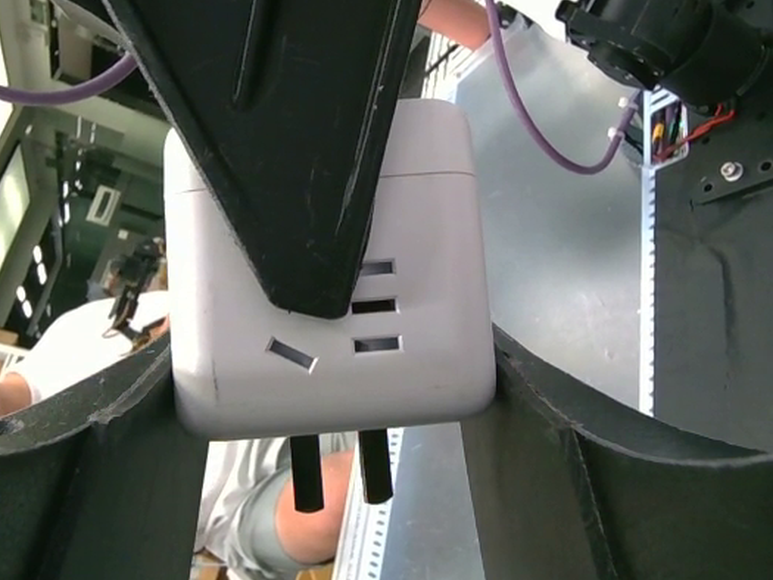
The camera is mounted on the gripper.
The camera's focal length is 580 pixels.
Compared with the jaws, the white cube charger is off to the left.
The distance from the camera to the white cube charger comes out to 93 millimeters.
